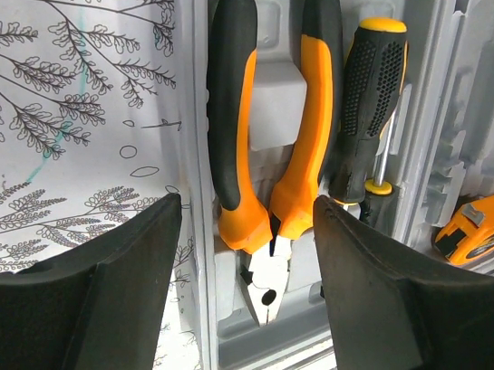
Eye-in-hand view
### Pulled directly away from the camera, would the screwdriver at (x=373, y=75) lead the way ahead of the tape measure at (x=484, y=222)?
No.

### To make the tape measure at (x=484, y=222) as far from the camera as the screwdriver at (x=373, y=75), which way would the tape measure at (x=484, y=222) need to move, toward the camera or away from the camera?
Toward the camera.

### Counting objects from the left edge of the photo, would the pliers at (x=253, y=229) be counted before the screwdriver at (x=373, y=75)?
Yes.

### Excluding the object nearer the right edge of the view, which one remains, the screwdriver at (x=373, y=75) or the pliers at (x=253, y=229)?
The pliers.

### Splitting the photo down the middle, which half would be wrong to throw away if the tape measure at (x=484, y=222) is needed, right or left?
Right.

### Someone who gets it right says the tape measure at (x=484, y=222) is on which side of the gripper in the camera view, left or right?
Right.

